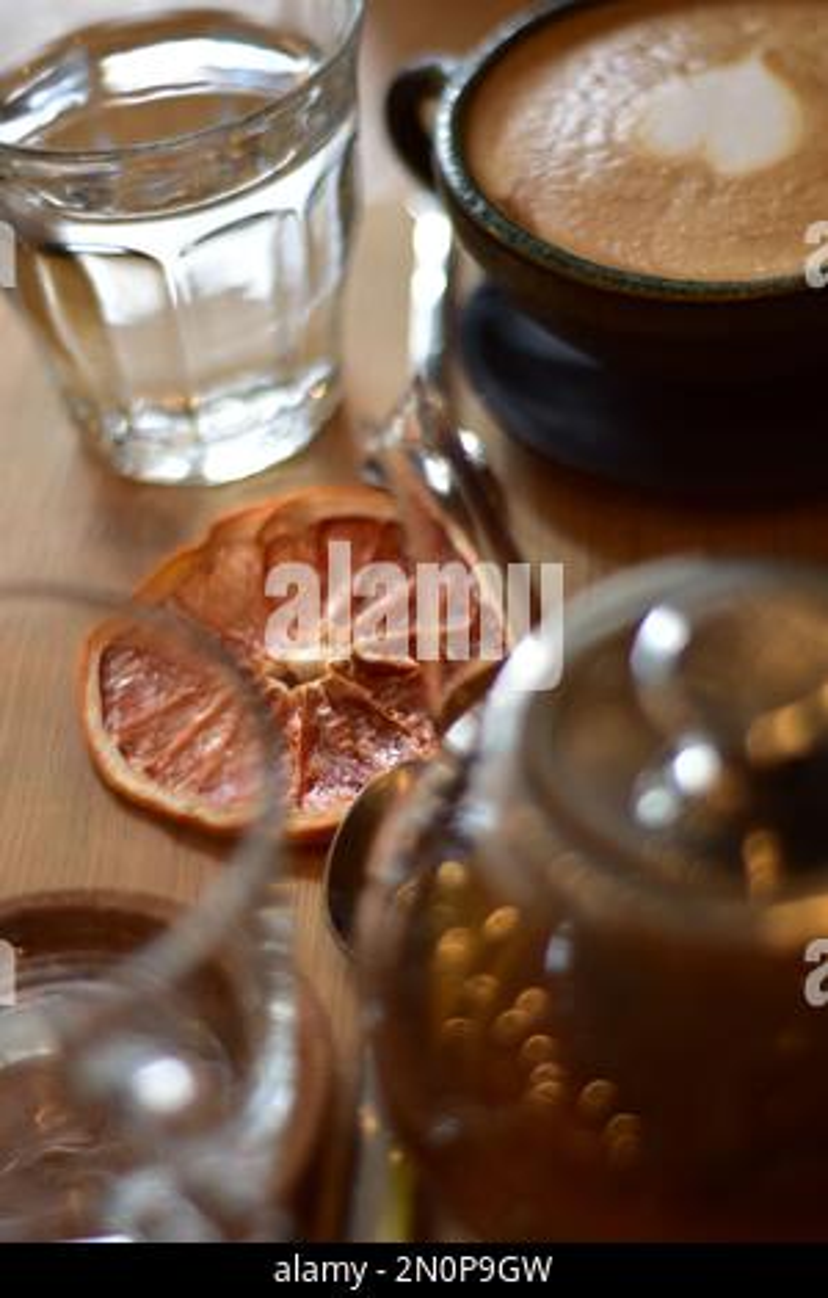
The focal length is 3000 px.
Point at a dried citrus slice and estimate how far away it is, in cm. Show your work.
Pixel: (302, 691)
Edge pixels: (120, 791), (445, 539)
Span in the image = sqrt((445 - 120)^2 + (791 - 539)^2) = 411 px
Real span: about 8.3 cm
Distance from the camera = focal length * real span / span in the image = 3000 * 8.3 / 411 = 60.6 cm
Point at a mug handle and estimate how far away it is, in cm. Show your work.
Pixel: (415, 111)
Edge pixels: (412, 172), (423, 59)
Span in the image = sqrt((423 - 412)^2 + (172 - 59)^2) = 114 px
Real span: about 2.6 cm
Distance from the camera = focal length * real span / span in the image = 3000 * 2.6 / 114 = 68.4 cm
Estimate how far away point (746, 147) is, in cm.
65.0
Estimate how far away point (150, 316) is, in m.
0.653
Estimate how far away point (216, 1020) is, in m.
0.541
